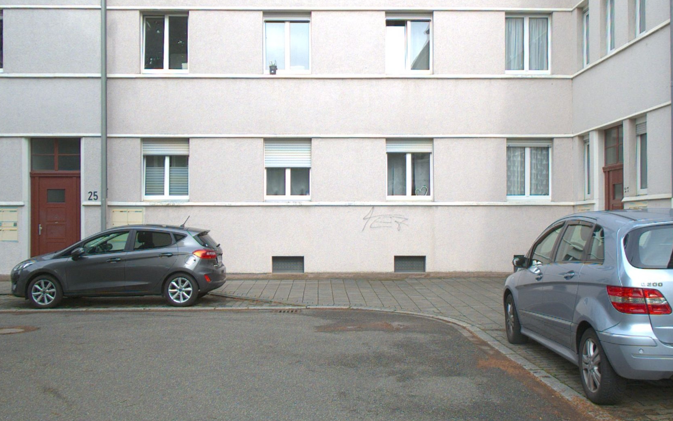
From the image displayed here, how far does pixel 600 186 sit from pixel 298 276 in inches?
291

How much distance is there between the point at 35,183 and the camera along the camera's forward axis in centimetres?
1616

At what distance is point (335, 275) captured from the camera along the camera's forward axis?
16177mm

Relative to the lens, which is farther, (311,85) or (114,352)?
(311,85)

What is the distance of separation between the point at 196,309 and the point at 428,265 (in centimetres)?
660

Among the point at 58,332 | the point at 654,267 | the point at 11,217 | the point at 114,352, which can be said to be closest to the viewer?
the point at 654,267

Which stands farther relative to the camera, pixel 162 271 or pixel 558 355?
pixel 162 271

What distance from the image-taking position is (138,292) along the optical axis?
12080 mm

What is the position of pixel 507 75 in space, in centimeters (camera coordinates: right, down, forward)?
(432, -325, 1664)

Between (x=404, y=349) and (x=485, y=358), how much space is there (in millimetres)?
968

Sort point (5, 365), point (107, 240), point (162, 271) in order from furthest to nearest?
point (107, 240) → point (162, 271) → point (5, 365)

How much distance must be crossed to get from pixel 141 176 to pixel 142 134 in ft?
3.23

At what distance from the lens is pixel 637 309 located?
523 cm

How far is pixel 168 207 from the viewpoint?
16.1 metres

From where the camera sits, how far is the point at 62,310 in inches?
463

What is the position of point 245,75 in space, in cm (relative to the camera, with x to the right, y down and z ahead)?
(-225, -318, 1623)

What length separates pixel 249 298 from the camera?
43.3 feet

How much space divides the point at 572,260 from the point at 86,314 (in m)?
8.27

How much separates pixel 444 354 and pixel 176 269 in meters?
6.13

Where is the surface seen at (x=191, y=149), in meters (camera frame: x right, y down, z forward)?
(-3.58, -1.43, 16.15)

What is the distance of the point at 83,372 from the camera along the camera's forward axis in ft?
21.7

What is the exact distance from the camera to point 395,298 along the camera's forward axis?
41.9ft

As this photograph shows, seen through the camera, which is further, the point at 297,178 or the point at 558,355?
the point at 297,178
